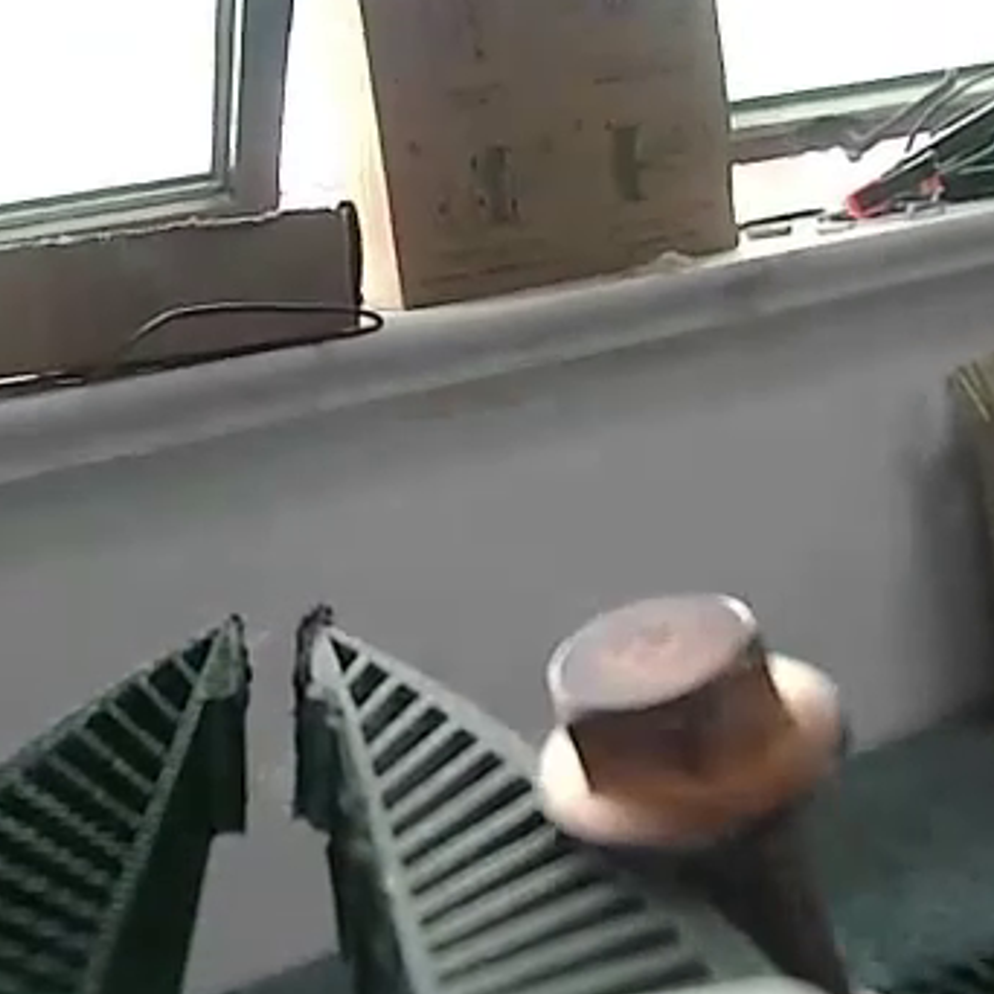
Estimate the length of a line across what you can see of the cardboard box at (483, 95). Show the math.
True span ≈ 18.4 cm
Endpoints: (347, 111), (722, 67)
Span in pixels = √((722 − 347)² + (111 − 67)²) = 378 px
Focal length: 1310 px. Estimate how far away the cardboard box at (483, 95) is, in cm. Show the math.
Distance from the camera = focal length × true span ÷ span in pixels = 1310 × 18.4 ÷ 378 = 63.8 cm
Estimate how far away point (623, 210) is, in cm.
62.4
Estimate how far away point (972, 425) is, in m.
0.65
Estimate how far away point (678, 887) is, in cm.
8.6
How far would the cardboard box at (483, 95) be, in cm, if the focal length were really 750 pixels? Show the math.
Distance from the camera = focal length × true span ÷ span in pixels = 750 × 18.4 ÷ 378 = 36.5 cm
